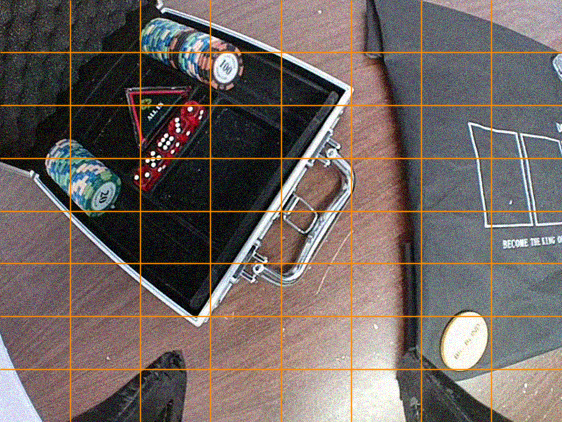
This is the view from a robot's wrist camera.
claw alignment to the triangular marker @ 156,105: left by 11.9 cm, then up by 8.2 cm
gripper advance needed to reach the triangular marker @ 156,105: 18.2 cm
